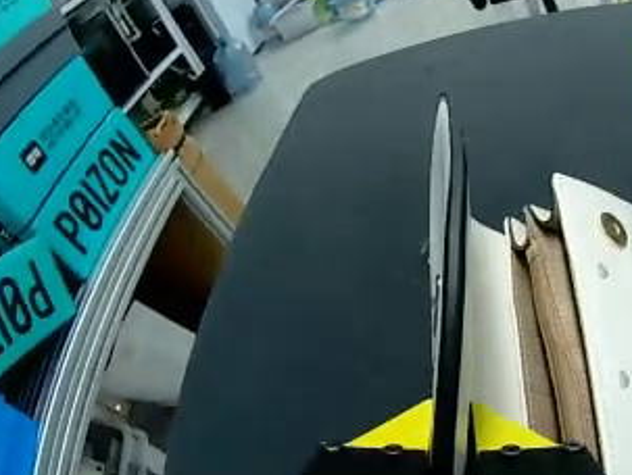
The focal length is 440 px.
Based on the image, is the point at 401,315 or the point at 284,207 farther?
the point at 284,207

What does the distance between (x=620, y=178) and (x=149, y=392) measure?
1244mm

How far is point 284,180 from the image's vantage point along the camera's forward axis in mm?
565

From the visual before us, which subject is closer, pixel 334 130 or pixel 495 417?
pixel 495 417

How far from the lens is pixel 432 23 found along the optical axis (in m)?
2.715

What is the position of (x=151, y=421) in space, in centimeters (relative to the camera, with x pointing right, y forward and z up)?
(-55.0, 123.2, -54.7)

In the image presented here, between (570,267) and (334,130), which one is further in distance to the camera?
(334,130)

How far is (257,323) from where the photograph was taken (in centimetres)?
41.9

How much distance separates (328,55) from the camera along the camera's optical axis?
10.493ft

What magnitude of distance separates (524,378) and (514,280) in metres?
0.046

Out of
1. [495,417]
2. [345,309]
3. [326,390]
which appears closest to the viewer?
[495,417]

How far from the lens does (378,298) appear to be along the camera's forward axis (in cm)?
36.0

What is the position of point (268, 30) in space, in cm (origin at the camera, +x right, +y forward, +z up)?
(-57.6, 397.6, 198.0)

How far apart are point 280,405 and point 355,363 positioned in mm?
75

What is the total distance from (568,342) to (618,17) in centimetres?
57.2

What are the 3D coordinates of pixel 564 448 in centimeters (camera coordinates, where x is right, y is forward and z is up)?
(4.9, 7.4, -4.5)

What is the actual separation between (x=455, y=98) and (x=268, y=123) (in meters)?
2.475

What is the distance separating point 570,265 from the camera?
0.162 m

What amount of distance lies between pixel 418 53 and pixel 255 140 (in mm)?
2223

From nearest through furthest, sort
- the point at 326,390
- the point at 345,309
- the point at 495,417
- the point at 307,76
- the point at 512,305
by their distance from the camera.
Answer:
the point at 495,417 < the point at 512,305 < the point at 326,390 < the point at 345,309 < the point at 307,76

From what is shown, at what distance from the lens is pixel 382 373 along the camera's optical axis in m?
0.312

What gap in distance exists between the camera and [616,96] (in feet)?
1.188

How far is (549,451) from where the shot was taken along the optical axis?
7.6cm
